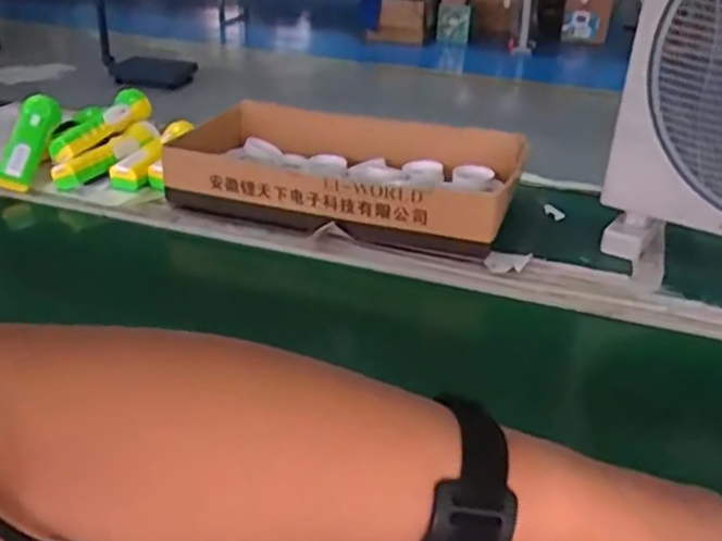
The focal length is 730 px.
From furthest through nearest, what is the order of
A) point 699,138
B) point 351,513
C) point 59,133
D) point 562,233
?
point 59,133
point 562,233
point 699,138
point 351,513

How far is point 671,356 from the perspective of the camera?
2.795 feet

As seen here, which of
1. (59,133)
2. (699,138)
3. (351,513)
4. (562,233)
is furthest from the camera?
(59,133)

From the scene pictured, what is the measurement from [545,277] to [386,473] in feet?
1.678

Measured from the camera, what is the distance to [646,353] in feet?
2.825

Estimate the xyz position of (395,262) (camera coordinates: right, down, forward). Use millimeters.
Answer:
(39, -9, 821)

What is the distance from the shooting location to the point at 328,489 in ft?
0.957

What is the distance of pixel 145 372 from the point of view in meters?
0.256

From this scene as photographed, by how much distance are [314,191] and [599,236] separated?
329 mm

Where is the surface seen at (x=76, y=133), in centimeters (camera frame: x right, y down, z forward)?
(-37.0, -17.9, 94.7)

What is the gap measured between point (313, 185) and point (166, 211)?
19.8cm

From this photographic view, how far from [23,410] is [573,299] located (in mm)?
613

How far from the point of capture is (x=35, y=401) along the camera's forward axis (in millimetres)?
226

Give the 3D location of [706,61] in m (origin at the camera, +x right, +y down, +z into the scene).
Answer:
(0.340, -0.206, 0.716)

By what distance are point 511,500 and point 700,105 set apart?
58.2cm

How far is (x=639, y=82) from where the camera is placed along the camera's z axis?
0.774m

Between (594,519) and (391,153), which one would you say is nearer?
(594,519)

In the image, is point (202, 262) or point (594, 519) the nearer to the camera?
point (594, 519)

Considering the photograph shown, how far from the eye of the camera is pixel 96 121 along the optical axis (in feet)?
3.156

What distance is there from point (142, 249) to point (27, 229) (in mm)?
183

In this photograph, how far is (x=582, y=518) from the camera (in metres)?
0.291

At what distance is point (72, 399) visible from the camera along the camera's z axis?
0.771 feet

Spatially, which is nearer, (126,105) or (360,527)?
(360,527)
